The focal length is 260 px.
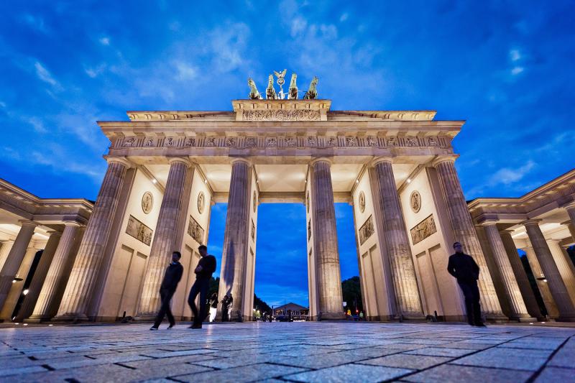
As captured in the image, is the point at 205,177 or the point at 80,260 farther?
the point at 205,177

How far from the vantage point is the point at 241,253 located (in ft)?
44.0

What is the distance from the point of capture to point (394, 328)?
5.87 meters

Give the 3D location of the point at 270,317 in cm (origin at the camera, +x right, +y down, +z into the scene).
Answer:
(-253, 1887, 3938)

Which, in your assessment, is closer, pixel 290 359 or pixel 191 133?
pixel 290 359

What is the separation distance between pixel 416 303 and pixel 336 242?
4552 millimetres

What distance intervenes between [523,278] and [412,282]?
10.6m

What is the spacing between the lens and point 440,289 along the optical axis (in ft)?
48.9

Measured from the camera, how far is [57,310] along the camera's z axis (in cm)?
1469

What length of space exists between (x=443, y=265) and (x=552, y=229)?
15867 mm

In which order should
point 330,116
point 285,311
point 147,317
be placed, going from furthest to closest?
point 285,311 → point 330,116 → point 147,317

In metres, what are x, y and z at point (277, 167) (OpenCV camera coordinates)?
(-0.68, -1.72, 18.52)

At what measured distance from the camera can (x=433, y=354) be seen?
1.67 m

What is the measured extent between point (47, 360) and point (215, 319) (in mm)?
11462

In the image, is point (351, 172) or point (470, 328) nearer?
point (470, 328)

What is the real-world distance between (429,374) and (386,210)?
14.3 m

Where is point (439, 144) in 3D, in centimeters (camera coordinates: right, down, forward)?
(937, -293, 1619)

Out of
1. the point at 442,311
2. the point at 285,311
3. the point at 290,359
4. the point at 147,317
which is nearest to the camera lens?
the point at 290,359

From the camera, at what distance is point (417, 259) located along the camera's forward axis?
57.3 feet

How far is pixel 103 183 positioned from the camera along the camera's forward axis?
595 inches

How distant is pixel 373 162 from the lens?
16125mm

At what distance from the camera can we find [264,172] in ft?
63.7

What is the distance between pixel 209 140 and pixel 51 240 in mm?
14062
